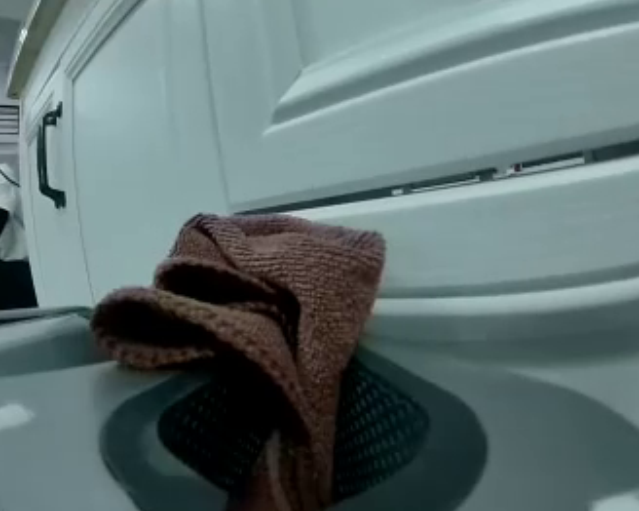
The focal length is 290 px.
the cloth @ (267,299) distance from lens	4 inches.
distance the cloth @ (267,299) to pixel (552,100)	4 inches.
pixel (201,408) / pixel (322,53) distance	5 inches.
